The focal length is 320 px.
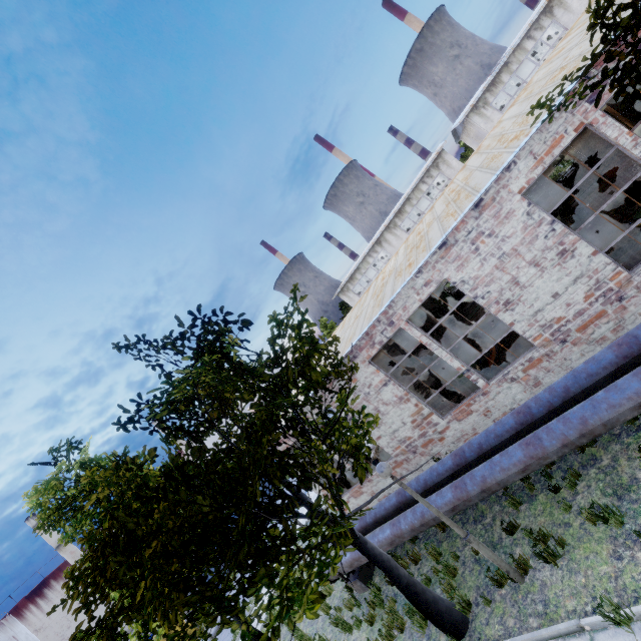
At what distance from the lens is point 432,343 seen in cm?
975

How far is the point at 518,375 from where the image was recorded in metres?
9.21

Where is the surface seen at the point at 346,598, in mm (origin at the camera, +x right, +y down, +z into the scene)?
(800, 8706, 10039)

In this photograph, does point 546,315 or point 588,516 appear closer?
point 588,516

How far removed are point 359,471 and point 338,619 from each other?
26.7ft

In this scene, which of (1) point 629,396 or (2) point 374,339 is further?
(2) point 374,339

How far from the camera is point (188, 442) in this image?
18.3 ft

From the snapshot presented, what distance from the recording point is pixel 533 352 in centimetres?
884

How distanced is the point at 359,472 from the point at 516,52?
30.7 metres

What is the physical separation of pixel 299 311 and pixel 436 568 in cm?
793

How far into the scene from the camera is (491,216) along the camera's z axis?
314 inches

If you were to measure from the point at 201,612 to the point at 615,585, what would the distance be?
6.11 m

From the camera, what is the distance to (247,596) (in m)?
4.39

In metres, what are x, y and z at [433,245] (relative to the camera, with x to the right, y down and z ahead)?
(3.12, -2.07, 8.88)

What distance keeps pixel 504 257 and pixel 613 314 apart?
290 centimetres

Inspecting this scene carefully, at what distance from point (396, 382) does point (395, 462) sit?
3448 mm

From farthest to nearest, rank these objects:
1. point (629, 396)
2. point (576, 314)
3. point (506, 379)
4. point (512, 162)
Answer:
point (506, 379)
point (576, 314)
point (512, 162)
point (629, 396)

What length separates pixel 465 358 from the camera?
418 inches

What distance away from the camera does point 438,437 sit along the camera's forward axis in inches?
430

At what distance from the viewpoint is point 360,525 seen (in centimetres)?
1060

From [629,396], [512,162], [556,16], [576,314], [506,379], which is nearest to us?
[629,396]

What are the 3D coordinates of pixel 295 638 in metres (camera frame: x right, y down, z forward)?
(-0.86, 11.18, 11.27)

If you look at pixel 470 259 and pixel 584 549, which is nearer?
pixel 584 549
